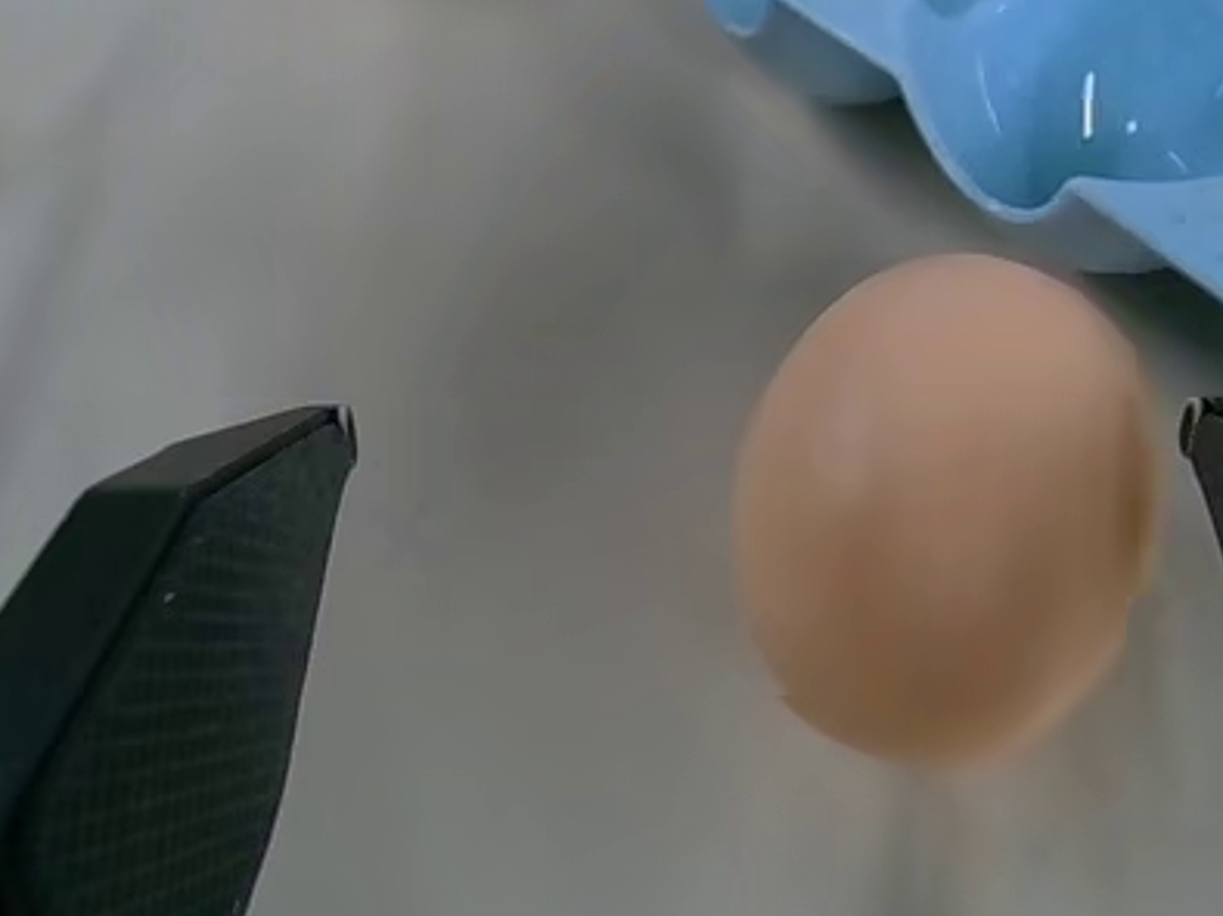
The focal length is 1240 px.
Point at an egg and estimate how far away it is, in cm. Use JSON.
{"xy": [948, 473], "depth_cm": 10.0}
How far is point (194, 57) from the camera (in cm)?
19.2
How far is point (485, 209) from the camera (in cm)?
16.7
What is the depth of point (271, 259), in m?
0.164
